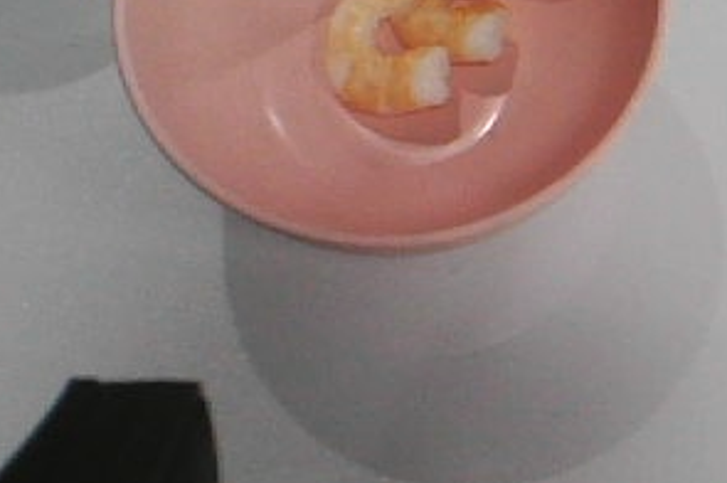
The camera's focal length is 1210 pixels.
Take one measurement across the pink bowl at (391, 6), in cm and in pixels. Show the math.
Physical size ≈ 13.2 cm
Endpoints: (117, 6), (664, 6)
Size in pixels = 664 − 117 = 547 px
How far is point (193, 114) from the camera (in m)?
0.301
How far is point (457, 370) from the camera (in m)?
0.317
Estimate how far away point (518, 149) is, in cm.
32.6
